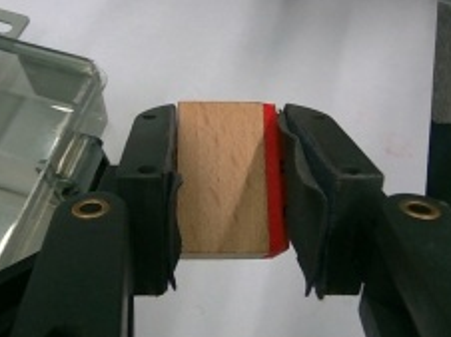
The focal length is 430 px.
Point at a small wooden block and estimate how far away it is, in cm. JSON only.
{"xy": [226, 144], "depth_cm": 9.5}
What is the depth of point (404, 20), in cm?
25.0
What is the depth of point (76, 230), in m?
0.068
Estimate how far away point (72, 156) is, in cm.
16.4
